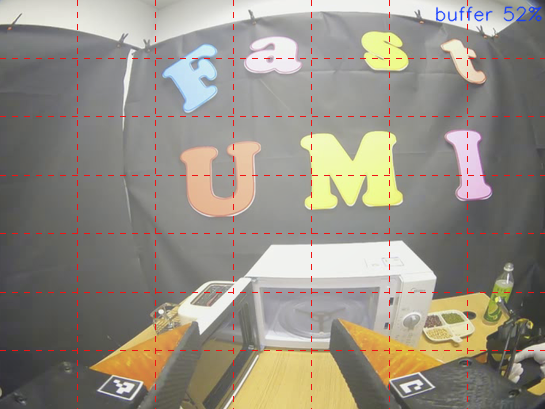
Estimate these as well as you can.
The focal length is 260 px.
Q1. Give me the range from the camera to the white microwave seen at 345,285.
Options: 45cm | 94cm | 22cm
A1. 45cm

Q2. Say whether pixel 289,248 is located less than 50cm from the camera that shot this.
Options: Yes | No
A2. No

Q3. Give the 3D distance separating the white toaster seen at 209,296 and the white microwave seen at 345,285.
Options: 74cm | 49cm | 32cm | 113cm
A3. 32cm

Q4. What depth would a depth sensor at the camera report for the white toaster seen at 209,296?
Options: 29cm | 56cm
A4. 56cm

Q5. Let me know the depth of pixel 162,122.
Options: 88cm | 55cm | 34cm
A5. 88cm

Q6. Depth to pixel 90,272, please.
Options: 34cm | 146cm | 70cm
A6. 70cm

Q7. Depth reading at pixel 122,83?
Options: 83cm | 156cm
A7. 83cm

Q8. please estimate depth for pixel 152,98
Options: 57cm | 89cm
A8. 89cm

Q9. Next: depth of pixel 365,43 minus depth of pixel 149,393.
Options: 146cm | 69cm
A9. 69cm

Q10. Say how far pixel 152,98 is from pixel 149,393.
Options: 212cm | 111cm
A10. 111cm

